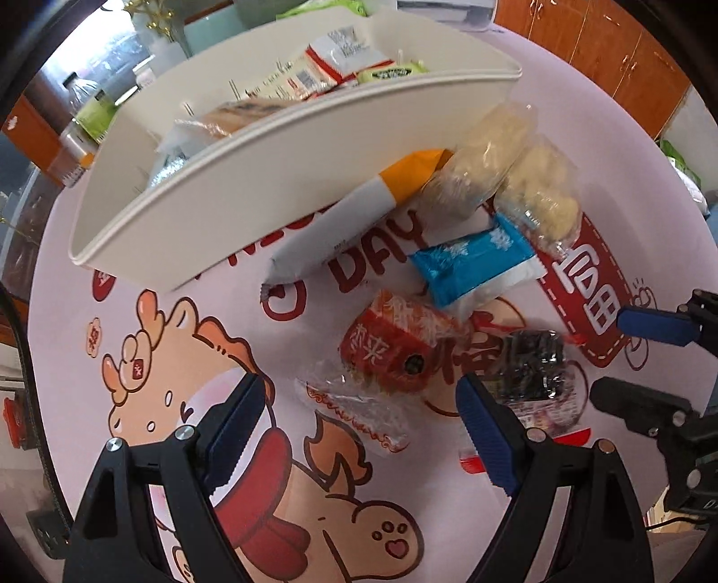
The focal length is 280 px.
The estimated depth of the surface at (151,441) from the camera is 143 mm.
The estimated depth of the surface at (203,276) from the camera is 176 mm.
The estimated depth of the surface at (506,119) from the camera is 126 mm.
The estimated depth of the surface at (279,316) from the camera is 162 mm.
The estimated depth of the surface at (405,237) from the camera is 170 mm.
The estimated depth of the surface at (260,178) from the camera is 126 mm.
